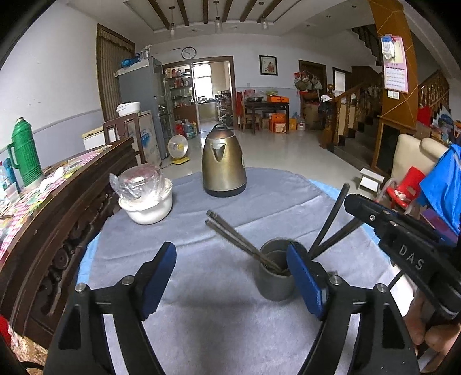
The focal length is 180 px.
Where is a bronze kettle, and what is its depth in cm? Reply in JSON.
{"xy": [223, 166], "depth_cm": 54.1}
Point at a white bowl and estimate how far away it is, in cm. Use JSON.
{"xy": [151, 215], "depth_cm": 47.2}
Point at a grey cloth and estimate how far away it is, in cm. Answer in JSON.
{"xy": [212, 323], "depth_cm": 25.4}
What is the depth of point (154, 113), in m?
2.358
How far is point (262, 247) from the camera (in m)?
0.277
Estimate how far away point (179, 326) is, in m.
0.248
